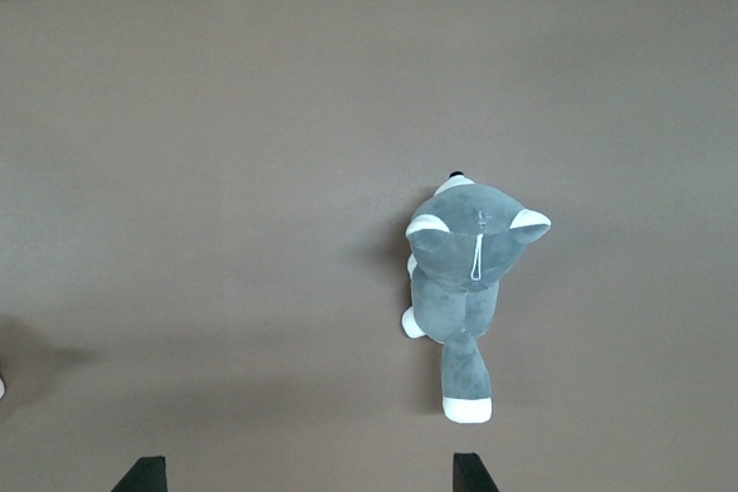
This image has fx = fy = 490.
* **the grey-and-white plush at x=472, y=232 depth along approach from the gripper tips:** 31 centimetres
* **Wrist image vertical direction from the tool axis for the grey-and-white plush at x=472, y=232:** up
* **lateral correction for the grey-and-white plush at x=472, y=232:** right
